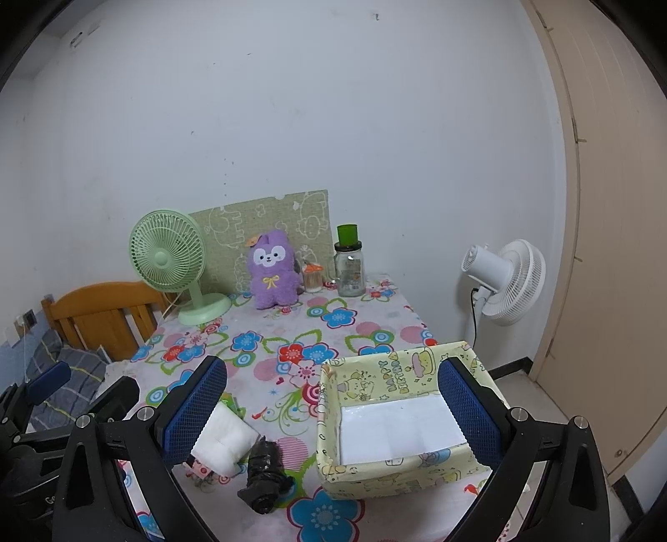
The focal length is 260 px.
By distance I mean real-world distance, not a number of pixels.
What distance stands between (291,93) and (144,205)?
0.587 m

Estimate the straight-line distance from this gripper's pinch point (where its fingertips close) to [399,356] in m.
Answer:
0.205

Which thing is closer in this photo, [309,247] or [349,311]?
[349,311]

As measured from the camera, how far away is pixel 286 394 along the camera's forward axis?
1.273ft

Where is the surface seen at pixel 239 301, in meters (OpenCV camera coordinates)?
(-0.280, 0.046, 0.745)

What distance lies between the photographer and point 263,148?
648mm

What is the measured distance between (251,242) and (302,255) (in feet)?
0.531

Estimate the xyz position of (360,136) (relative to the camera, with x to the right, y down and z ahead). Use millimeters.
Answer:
(86, -437, 657)

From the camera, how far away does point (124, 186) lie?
0.616 m

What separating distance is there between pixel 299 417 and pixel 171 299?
0.671 m

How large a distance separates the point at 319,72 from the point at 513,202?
815 mm

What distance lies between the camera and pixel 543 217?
78.9 centimetres

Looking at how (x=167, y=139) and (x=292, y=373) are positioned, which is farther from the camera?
(x=167, y=139)

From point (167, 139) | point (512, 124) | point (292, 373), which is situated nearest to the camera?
point (292, 373)

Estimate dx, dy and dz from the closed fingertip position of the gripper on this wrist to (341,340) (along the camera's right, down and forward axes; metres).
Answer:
(0.019, 0.075, 0.384)

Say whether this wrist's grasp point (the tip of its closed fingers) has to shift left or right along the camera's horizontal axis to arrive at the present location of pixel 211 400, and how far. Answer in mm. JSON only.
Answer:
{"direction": "left", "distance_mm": 50}

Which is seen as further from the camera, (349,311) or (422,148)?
(422,148)

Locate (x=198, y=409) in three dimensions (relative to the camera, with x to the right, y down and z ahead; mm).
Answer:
(-50, 46, 79)

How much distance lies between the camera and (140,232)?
48.2 centimetres

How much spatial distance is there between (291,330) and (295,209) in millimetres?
363

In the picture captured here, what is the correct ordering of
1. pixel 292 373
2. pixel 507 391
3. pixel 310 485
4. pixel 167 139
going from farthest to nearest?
pixel 507 391, pixel 167 139, pixel 292 373, pixel 310 485

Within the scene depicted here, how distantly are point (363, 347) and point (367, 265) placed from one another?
38.1 cm

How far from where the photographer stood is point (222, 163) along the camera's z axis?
2.128 ft

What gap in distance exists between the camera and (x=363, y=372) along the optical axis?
313 mm

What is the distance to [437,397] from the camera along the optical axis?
325 millimetres

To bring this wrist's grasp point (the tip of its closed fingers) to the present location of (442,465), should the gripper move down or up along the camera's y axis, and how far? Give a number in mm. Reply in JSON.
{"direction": "down", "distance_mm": 125}

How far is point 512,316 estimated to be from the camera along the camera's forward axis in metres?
0.613
